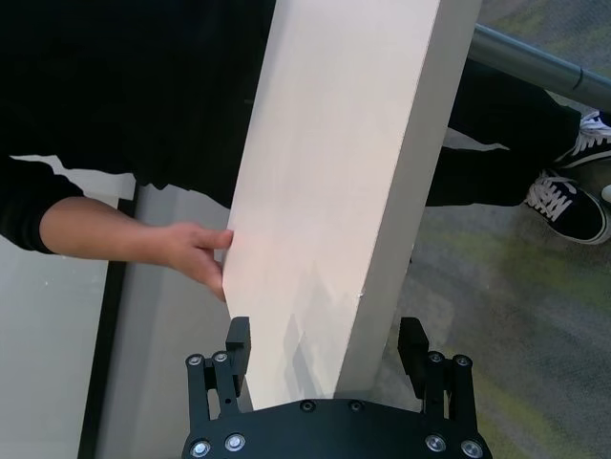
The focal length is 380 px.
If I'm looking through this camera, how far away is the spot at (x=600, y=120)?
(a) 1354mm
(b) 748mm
(b) 748mm
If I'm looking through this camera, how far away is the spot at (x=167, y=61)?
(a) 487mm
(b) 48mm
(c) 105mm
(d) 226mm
(a) 487mm
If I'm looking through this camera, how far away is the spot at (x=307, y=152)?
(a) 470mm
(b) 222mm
(b) 222mm
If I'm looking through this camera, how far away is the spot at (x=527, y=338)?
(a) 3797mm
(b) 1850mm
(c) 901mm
(c) 901mm
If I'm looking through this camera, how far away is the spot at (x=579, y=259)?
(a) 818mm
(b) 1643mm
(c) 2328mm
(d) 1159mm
(a) 818mm
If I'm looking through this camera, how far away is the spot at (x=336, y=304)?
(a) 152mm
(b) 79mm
(a) 152mm
